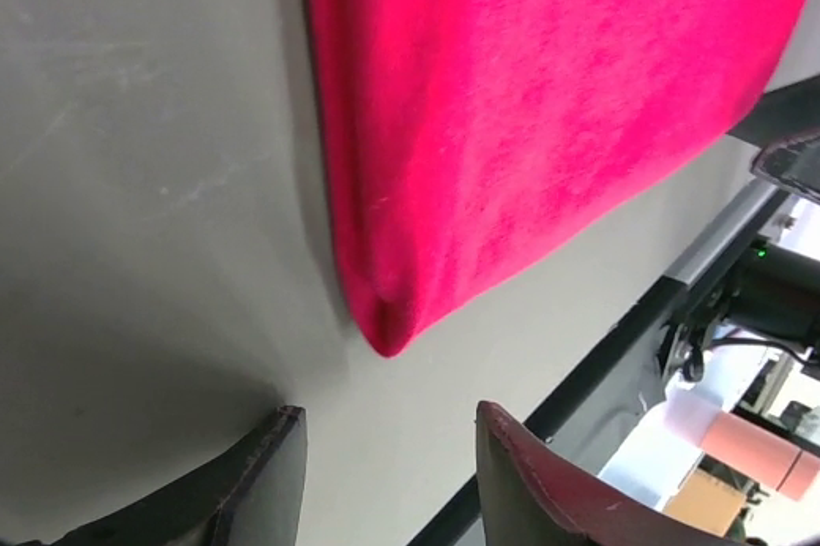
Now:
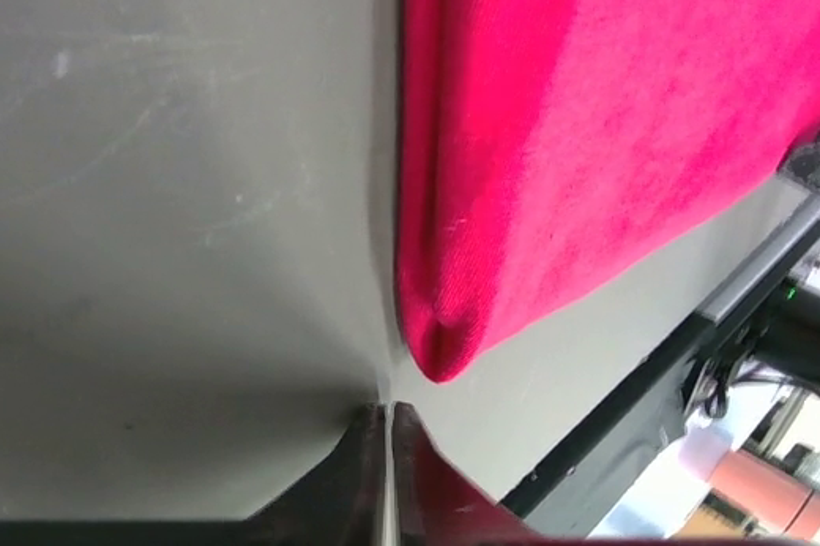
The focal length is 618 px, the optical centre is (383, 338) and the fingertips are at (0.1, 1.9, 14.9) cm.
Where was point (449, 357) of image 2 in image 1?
[395, 332]
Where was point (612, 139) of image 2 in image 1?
[535, 112]
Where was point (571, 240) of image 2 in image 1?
[505, 212]
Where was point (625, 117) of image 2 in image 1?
[545, 90]
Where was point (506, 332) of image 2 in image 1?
[451, 305]
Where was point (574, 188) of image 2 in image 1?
[500, 161]
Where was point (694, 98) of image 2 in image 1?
[623, 67]
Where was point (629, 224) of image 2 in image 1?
[567, 193]
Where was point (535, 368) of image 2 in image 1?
[497, 338]
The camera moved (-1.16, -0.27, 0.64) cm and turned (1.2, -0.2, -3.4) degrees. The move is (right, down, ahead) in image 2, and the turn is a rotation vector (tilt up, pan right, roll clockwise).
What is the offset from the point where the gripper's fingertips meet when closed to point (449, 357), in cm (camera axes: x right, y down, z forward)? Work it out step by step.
Same point in image 1: (395, 332)
Lens distortion: small
With the camera's turn undone = (395, 332) rotated by (-1.2, 0.2, 3.4) degrees = (397, 346)
Parallax in x = 397 − 449 = -52 px
Pixels from centre = 397 − 383 = 14 px
Depth = (focal length × move right − pixels from centre × move ahead) ÷ parallax = (618 × (-1.16) − 14 × 0.64) ÷ (-52) = (-716.88 − 8.96) ÷ (-52) = -725.84 ÷ (-52) = 14.0 cm
Right of the camera = (x − centre x) × depth ÷ focal length = (449 − 383) × 14.0 ÷ 618 = 1.5 cm
Down from the camera = (y − centre y) × depth ÷ focal length = (357 − 338) × 14.0 ÷ 618 = 0.4 cm
Offset = (right, down, depth) − fingertips = (1.5, 0.4, 14.0) − (0.1, 1.9, 14.9) = (1.4, -1.5, -0.9) cm
Between the fingers? maybe
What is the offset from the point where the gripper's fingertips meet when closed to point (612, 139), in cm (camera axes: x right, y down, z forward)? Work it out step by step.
Same point in image 1: (535, 112)
Lens distortion: small
With the camera's turn undone = (535, 112) rotated by (-1.2, 0.2, 3.4) degrees = (549, 136)
Parallax in x = 549 − 612 = -63 px
Pixels from centre = 549 − 383 = 166 px
Depth = (focal length × move right − pixels from centre × move ahead) ÷ parallax = (618 × (-1.16) − 166 × 0.64) ÷ (-63) = (-716.88 − 106.24) ÷ (-63) = -823.12 ÷ (-63) = 13.1 cm
Right of the camera = (x − centre x) × depth ÷ focal length = (612 − 383) × 13.1 ÷ 618 = 4.9 cm
Down from the camera = (y − centre y) × depth ÷ focal length = (139 − 338) × 13.1 ÷ 618 = -4.2 cm
Offset = (right, down, depth) − fingertips = (4.9, -4.2, 13.1) − (0.1, 1.9, 14.9) = (4.8, -6.1, -1.8) cm
Between the fingers? no
